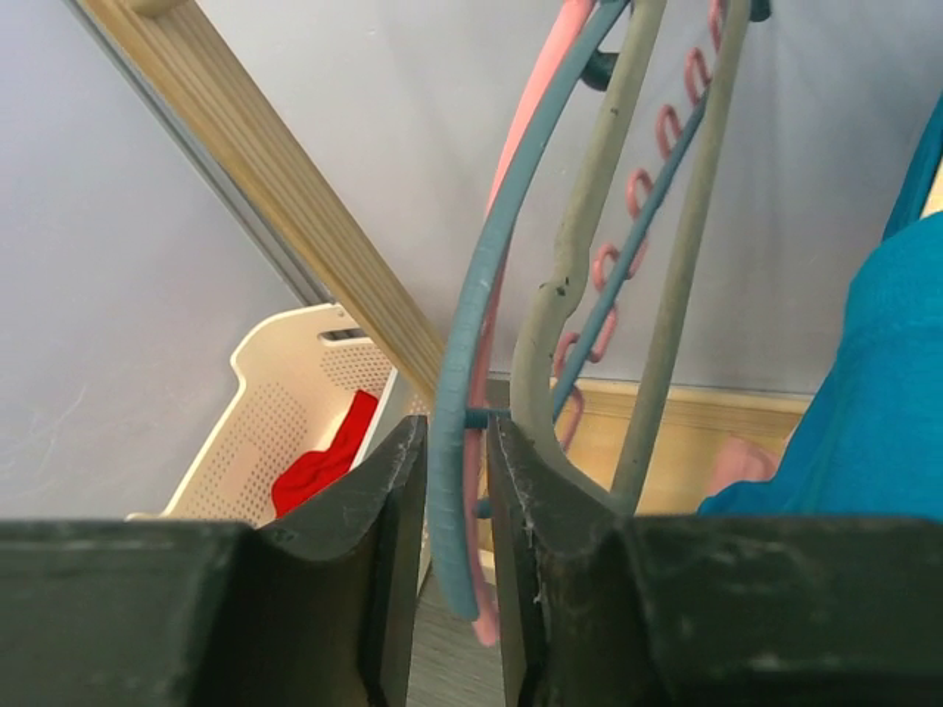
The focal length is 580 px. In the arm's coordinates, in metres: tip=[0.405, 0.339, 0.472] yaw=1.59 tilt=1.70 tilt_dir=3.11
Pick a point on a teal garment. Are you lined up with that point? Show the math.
Teal garment: pixel (865, 445)
Going straight down, the gripper lands at: (455, 429)
Error right in the picture ≈ 0.082 m
Error up in the picture ≈ -0.031 m
Picture right, in the arm's axes = (cos(yaw), sin(yaw)) = (cos(1.59), sin(1.59)) = (-0.019, 1.000)
Picture up, in the arm's axes = (-sin(yaw), cos(yaw)) = (-1.000, -0.019)
Move = error right × picture right + error up × picture up = 0.082 × (-0.019, 1.000) + (-0.031) × (-1.000, -0.019) = (0.029, 0.083) m
Goal = tip + move = (0.405, 0.339) + (0.029, 0.083) = (0.434, 0.422) m
Distance to move = √(0.029² + 0.083²) = 0.088 m
Lined up (within 0.02 m)? 0.088 ≥ 0.02, so no
